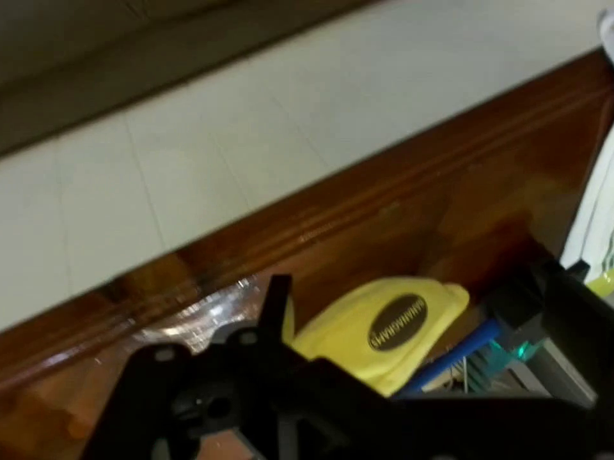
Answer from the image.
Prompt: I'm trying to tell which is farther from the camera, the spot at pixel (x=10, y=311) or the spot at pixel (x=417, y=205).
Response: the spot at pixel (x=10, y=311)

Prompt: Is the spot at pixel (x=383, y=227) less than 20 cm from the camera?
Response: no

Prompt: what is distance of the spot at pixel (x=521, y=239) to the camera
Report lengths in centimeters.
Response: approximately 43.0 cm

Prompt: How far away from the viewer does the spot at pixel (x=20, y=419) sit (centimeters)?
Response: approximately 31.5 cm

